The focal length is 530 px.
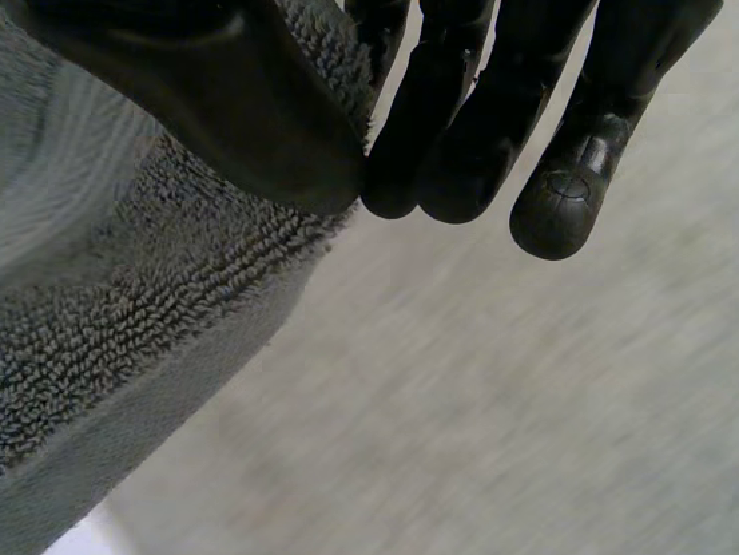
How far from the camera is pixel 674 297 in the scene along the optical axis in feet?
1.682

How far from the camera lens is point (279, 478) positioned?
0.538 meters

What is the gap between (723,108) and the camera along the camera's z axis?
514mm

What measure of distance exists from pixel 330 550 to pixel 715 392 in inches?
16.15

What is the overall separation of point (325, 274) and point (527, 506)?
0.305 meters

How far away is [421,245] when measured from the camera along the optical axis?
0.541 meters

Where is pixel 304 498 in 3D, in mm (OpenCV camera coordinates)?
(-65, 221, 536)

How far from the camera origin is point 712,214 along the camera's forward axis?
1.678 feet

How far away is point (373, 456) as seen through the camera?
1.748 ft

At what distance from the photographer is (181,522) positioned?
1.782ft

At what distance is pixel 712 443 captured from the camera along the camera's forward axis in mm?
504

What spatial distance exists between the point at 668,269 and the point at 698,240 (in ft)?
0.137

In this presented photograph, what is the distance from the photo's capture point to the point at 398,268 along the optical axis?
1.776ft

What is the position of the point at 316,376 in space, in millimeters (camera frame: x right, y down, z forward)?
(-54, 100, 541)

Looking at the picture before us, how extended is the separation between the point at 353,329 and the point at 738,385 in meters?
0.383

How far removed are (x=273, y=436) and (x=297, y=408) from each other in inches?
1.47

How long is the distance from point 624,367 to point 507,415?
126 millimetres

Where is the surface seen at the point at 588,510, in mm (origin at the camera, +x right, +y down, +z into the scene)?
(214, 227, 512)
